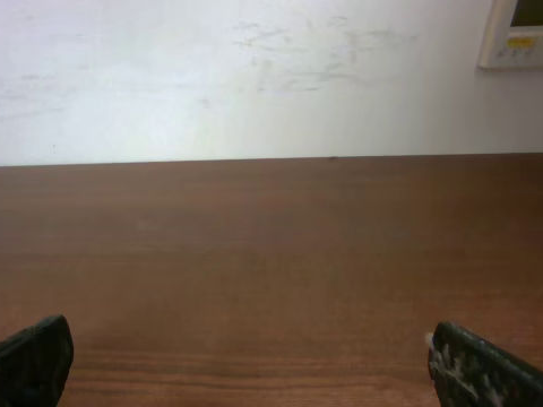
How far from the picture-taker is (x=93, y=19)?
51.4 centimetres

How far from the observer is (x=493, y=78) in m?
0.58

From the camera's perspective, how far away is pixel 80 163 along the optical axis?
622 millimetres

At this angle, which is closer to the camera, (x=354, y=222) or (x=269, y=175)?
(x=354, y=222)

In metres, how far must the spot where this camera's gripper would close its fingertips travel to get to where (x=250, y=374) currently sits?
0.20

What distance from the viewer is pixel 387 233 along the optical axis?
435mm

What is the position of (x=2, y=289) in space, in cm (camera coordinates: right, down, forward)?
(-26.9, 8.7, 35.1)

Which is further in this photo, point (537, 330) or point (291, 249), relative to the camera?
point (291, 249)

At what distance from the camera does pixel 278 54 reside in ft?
1.80

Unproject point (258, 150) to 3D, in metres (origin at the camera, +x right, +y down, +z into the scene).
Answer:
(-0.023, -0.089, 0.624)

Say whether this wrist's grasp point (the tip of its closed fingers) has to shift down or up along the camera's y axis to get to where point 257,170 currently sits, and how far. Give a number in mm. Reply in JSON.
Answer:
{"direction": "up", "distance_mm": 88}

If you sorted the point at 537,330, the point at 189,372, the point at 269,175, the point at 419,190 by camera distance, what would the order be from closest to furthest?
1. the point at 189,372
2. the point at 537,330
3. the point at 419,190
4. the point at 269,175

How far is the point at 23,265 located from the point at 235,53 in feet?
1.30

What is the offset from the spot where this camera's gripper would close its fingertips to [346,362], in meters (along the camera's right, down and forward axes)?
(0.062, 0.087, 0.190)

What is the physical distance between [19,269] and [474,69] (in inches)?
26.34

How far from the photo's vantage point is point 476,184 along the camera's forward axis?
0.54 meters

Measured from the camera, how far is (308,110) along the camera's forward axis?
59.2 cm

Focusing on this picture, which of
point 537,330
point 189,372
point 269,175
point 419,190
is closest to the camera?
point 189,372

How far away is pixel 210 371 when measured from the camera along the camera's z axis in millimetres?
277

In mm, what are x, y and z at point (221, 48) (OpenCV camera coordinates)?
(-75, -231, 540)

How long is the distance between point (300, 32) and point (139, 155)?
32.7 centimetres

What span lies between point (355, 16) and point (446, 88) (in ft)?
0.60

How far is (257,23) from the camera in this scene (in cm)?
52.6

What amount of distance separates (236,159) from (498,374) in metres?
0.57

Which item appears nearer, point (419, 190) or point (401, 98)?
point (419, 190)

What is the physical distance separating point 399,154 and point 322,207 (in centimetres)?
23.0

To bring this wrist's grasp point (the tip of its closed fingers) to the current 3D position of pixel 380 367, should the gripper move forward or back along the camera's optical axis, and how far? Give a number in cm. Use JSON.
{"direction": "forward", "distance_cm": 18.6}
